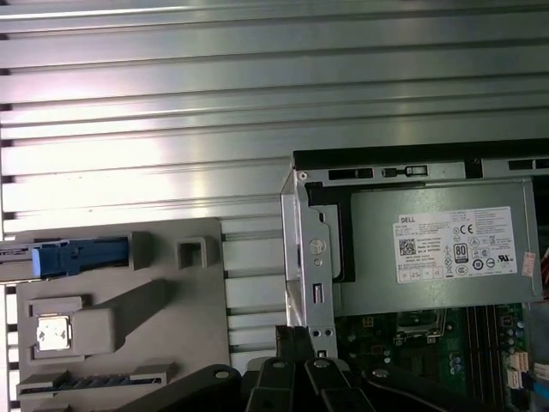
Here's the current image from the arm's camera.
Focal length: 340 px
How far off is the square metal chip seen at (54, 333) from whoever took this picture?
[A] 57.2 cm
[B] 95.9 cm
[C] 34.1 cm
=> C
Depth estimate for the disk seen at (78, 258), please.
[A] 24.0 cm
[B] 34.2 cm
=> A
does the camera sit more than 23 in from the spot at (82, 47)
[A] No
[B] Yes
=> A
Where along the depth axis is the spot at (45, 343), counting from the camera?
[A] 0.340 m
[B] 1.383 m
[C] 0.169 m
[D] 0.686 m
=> A
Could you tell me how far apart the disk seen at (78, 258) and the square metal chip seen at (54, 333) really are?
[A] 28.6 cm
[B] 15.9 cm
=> B
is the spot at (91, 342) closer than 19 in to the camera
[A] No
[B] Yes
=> B
